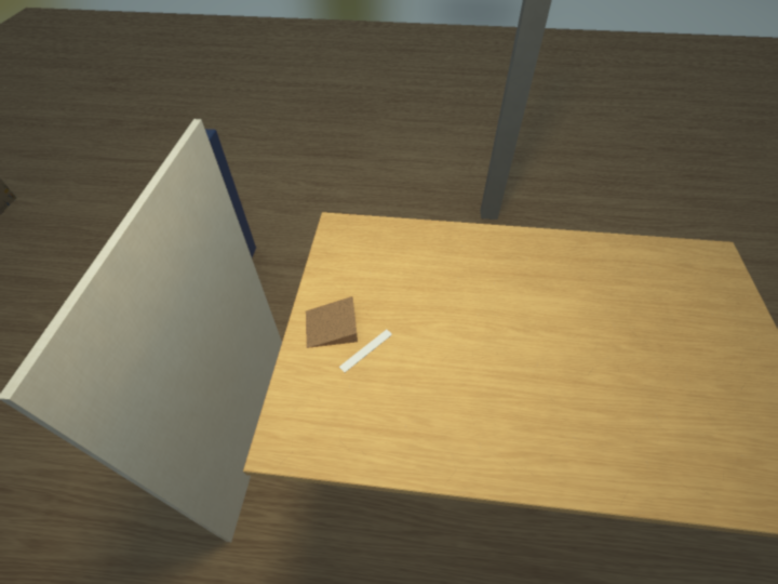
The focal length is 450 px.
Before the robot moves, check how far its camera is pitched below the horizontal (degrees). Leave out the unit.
52
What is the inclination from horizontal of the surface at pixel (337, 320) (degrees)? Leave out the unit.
18
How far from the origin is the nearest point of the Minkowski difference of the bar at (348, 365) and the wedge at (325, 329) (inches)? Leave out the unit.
0.9
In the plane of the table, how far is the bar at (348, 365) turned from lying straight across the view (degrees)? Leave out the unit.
43
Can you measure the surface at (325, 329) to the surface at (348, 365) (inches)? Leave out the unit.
4.4
